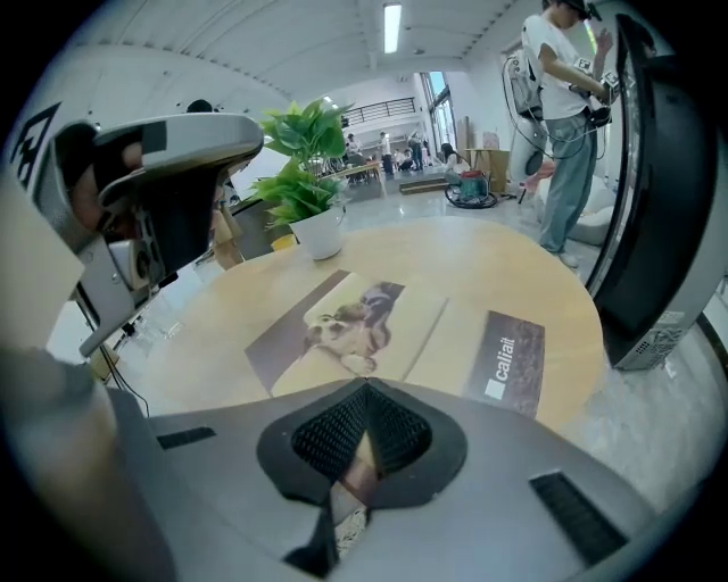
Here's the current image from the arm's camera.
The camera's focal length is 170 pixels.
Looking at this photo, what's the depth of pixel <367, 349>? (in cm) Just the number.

17.4

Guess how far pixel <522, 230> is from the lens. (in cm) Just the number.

117.2

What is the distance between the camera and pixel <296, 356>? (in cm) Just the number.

18.5

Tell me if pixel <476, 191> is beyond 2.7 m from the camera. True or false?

False.

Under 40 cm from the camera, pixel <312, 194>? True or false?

True.

